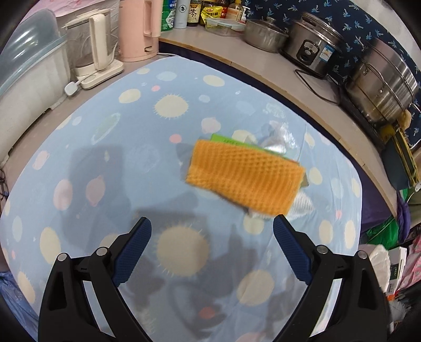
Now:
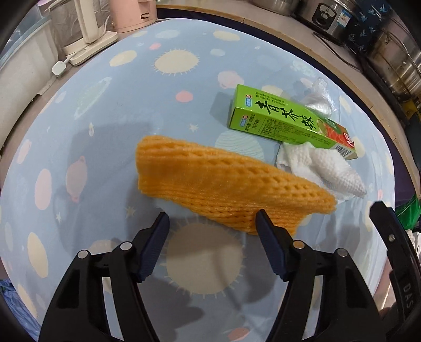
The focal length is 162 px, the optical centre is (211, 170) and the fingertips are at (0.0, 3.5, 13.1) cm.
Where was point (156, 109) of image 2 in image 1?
[155, 146]
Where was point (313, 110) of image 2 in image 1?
[269, 151]
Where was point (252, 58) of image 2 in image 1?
[232, 103]
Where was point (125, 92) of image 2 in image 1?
[132, 129]
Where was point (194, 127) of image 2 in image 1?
[181, 163]
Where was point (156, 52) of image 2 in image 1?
[156, 94]
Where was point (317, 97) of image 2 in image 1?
[276, 139]
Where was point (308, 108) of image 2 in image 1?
[265, 149]
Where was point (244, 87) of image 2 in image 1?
[216, 135]
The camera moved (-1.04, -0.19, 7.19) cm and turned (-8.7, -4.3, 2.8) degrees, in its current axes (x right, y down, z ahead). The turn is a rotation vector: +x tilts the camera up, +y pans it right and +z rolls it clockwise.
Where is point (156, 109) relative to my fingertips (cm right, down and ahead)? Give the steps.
In image 1: (155, 146)
Lens distortion: too large to triangulate
Depth ≈ 15.1 cm
Right of the camera ≈ -5.6 cm
Down from the camera ≈ -6.3 cm
Offset = (right, down, depth) - fingertips = (-5.6, -6.3, 15.1) - (0.0, 3.5, 13.1) = (-5.6, -9.8, 2.0) cm
If I closed now, would that point be between the fingertips? no
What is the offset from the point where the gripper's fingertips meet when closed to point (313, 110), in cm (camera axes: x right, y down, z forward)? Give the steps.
In image 1: (269, 151)
Lens distortion: too large to triangulate
Depth ≈ 14.0 cm
Right of the camera ≈ 11.0 cm
Down from the camera ≈ -6.4 cm
Offset = (right, down, depth) - fingertips = (11.0, -6.4, 14.0) - (0.0, 3.5, 13.1) = (11.0, -9.9, 0.9) cm
If I closed now, would that point be between the fingertips? no
